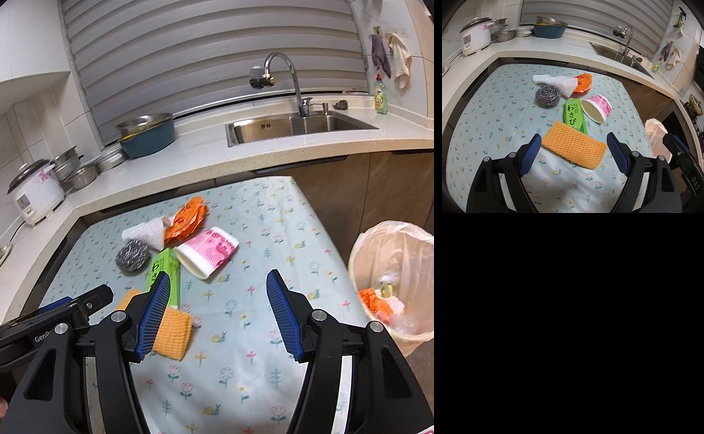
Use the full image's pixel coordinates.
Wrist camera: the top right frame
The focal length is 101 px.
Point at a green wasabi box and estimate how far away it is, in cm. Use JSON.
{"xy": [574, 117], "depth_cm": 25.2}
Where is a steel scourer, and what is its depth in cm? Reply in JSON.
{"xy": [548, 96], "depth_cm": 26.0}
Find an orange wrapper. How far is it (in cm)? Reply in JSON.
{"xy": [583, 82], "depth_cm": 35.0}
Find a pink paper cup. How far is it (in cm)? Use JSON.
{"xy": [596, 108], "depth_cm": 26.3}
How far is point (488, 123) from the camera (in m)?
0.203
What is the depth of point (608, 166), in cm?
20.3
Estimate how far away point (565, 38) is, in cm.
71.1
